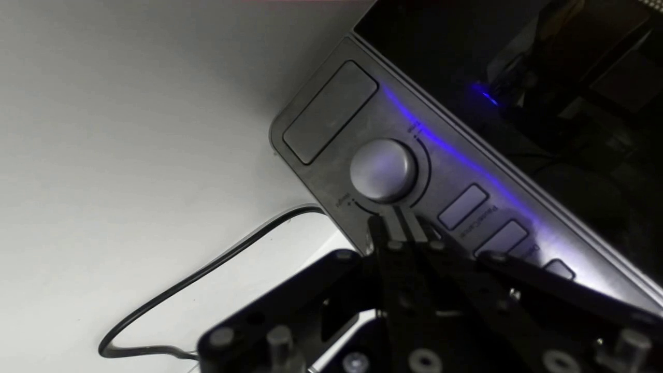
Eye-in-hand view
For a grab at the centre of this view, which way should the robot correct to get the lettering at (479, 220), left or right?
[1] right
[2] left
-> [1]
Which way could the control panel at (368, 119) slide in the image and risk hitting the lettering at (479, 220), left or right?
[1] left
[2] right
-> [2]
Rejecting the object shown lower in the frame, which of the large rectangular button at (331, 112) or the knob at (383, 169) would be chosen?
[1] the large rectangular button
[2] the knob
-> [1]
